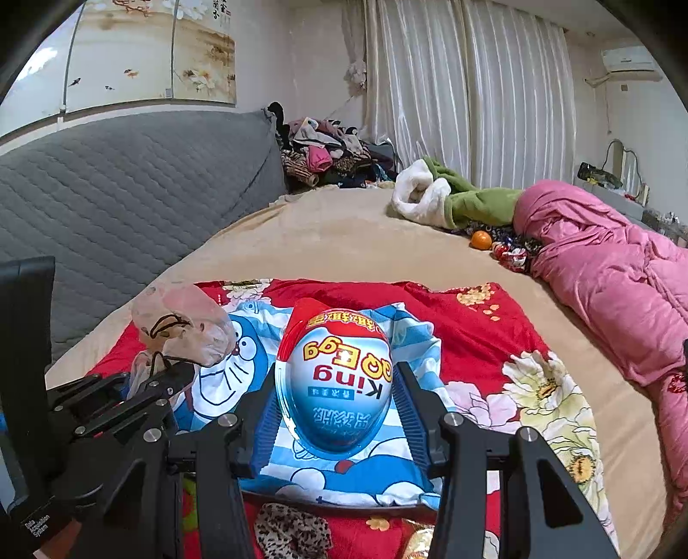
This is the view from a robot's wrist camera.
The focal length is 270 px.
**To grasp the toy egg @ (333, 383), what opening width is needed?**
4.4 cm

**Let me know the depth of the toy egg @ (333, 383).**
8.7 cm

